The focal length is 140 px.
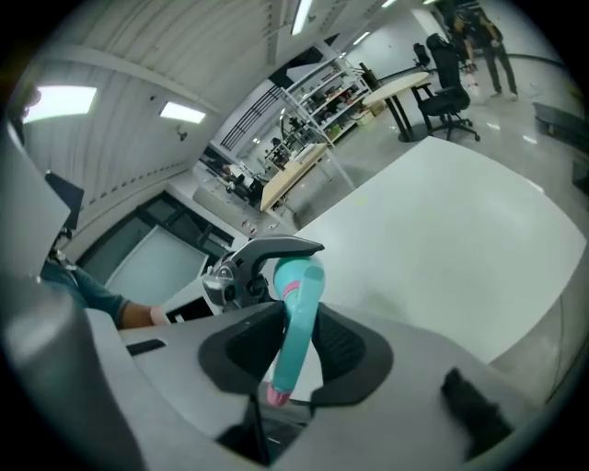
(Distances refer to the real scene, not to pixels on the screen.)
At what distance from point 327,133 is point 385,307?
4157mm

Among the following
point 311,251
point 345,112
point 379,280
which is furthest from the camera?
point 345,112

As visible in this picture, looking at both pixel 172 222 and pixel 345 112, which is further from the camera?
pixel 345 112

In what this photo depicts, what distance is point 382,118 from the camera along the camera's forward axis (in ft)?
7.708

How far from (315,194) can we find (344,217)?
7.370 ft

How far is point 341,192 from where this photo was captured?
2019mm

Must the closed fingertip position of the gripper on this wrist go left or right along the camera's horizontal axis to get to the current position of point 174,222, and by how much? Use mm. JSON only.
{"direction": "left", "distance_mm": 2765}

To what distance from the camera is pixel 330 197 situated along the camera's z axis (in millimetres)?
2174

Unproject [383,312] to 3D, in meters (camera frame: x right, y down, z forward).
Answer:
(0.186, 0.166, 0.254)

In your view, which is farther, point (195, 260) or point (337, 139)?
point (337, 139)

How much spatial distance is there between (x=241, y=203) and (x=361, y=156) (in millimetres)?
3132

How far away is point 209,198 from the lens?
287.9 centimetres

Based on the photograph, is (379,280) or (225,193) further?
(225,193)

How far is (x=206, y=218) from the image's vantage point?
3148 mm

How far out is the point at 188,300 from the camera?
0.111 m

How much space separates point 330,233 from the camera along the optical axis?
0.513 meters

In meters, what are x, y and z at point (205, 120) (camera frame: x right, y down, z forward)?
(-2.227, -2.792, 2.394)

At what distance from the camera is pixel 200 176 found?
3666 mm

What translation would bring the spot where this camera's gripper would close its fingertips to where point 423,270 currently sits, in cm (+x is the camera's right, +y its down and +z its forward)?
(27.7, 2.1, 12.6)

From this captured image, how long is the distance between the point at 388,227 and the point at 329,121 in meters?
4.076

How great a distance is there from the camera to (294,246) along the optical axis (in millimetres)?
159

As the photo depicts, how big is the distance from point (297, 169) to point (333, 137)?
2811 mm

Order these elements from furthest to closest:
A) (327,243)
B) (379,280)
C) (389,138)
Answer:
(389,138) → (327,243) → (379,280)

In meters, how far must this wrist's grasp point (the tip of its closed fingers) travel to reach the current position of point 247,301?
0.074

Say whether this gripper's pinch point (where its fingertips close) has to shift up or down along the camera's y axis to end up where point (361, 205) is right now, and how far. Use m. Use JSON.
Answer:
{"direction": "up", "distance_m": 0.165}

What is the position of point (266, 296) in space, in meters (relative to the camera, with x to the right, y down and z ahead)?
(-0.043, 0.083, 0.180)

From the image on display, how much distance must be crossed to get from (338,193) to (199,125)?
3.576m
